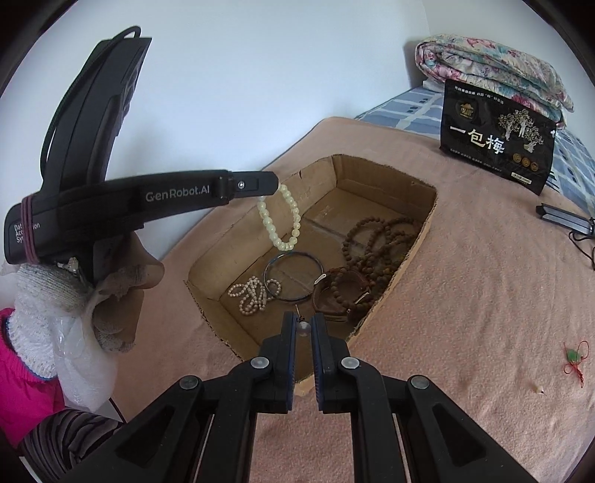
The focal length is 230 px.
> How much distance separates the camera from the spot at pixel (261, 435) in meters?
Around 0.171 m.
> Need to know if the pinkish-brown blanket located at (483, 297) is further from the camera than the spot at pixel (172, 375). (Y/N)
N.
> From the camera, how far is the small pearl-like earring located at (303, 327) in meters?
Around 0.117 m.
> Less than 0.7 m from the camera: is that where the spot at pixel (190, 89) is? (Y/N)
Y.
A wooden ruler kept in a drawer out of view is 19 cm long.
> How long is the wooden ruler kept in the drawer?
The wooden ruler is 19 cm long.
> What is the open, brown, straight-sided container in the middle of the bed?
It is an open cardboard box.
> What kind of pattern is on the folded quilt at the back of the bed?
The folded quilt has a floral pattern.
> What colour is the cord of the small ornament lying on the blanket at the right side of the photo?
The cord of the small ornament is red.
